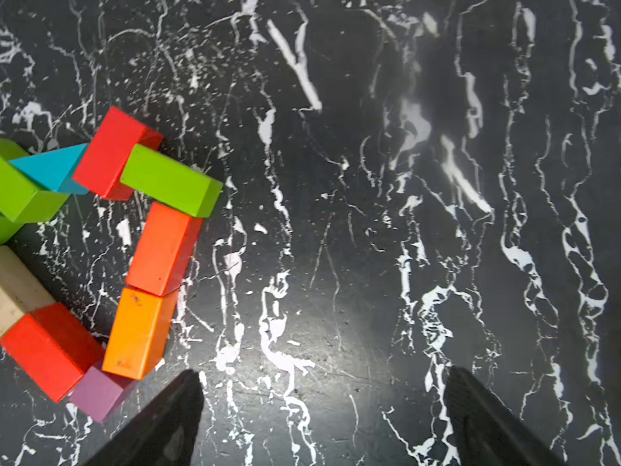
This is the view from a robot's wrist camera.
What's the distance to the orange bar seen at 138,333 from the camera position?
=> 216 mm
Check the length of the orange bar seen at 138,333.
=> 60 mm
